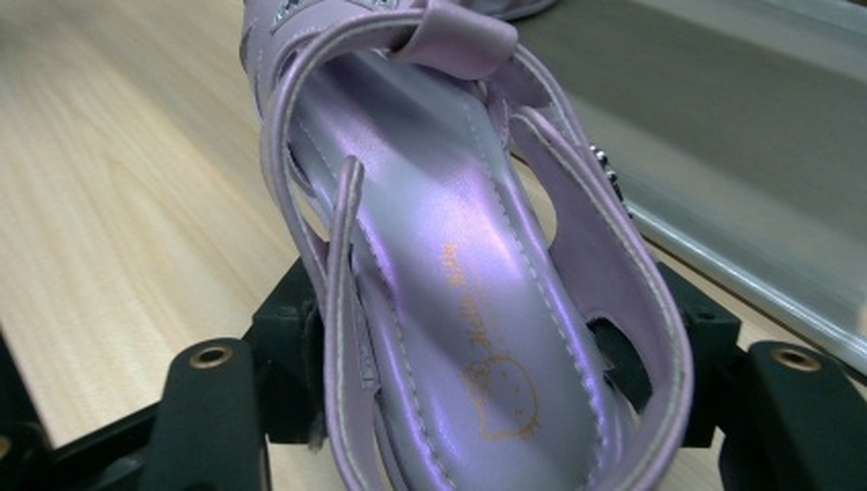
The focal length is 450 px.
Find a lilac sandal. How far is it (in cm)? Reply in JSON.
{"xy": [401, 86], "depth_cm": 9.7}
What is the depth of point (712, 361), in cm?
7.0
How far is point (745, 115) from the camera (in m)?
0.240
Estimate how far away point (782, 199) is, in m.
0.206
